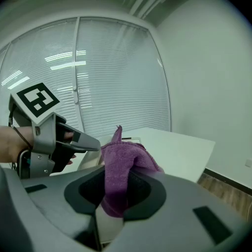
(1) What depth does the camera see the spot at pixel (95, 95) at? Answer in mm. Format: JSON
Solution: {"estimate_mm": 577}
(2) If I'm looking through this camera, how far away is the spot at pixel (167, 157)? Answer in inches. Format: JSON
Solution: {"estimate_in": 11.0}
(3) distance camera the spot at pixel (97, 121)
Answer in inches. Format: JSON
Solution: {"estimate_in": 24.0}
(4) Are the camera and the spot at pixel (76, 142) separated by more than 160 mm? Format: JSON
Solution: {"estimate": false}
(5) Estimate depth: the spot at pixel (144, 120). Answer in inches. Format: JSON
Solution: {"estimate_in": 32.4}
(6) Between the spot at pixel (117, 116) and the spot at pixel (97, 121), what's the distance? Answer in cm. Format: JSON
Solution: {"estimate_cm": 19.5}
